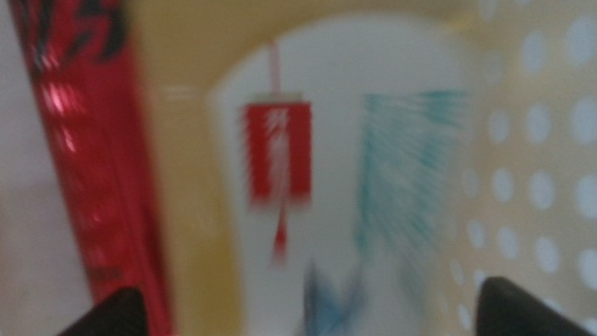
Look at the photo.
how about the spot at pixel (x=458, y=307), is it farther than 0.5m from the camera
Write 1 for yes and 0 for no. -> 0
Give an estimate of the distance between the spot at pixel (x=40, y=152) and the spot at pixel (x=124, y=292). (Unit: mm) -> About 130mm.
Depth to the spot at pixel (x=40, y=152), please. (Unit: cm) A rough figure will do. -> About 22cm.
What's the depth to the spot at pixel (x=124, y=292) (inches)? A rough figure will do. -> About 4in.
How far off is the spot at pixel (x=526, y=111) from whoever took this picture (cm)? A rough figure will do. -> About 25cm.
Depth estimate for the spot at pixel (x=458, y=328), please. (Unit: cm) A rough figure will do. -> About 25cm.
